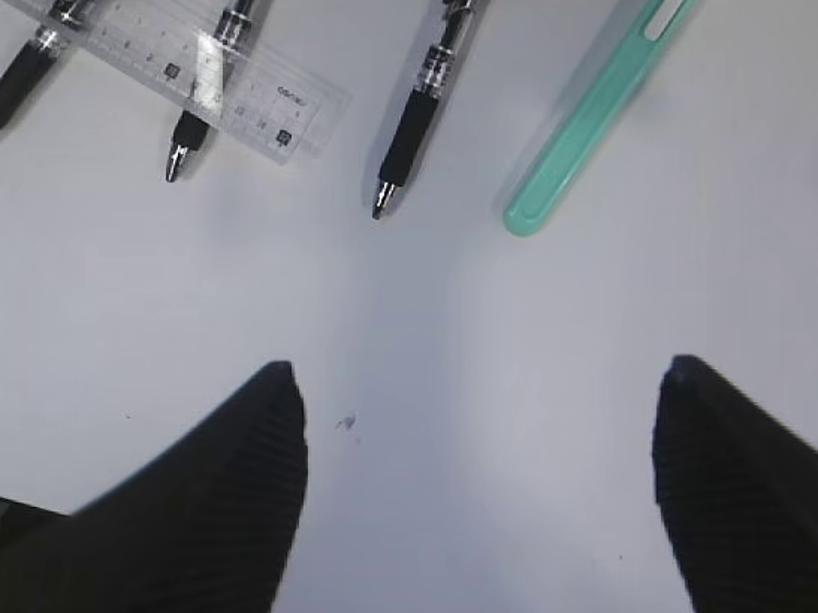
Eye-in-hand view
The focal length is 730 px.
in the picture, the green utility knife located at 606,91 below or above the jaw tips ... above
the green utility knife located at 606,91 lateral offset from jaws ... 5.5 centimeters to the right
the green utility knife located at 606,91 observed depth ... 28.6 centimeters
